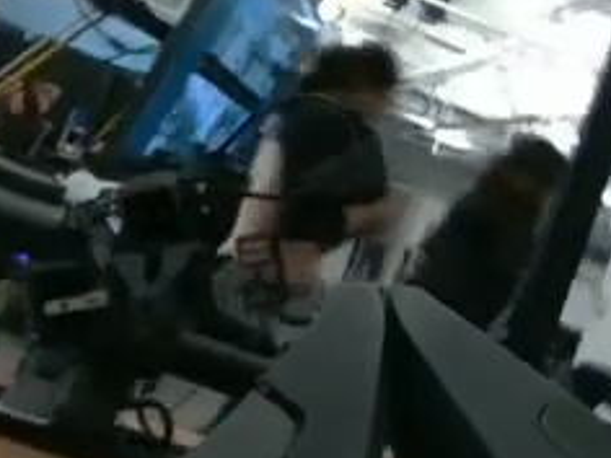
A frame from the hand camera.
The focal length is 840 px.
Can you estimate how far the surface at [11, 417] is from the surface at [270, 430], in cm?
75.8cm.
what is distance of the surface at [110, 371] to the camera
I need it in cm.
79.9cm.
I'm trying to tell which is farther from the camera, the surface at [270, 430] or the surface at [568, 107].
The surface at [568, 107].
Please tell me the depth of the surface at [467, 428] as seen from the camera. I need it in cm.
7.0cm.
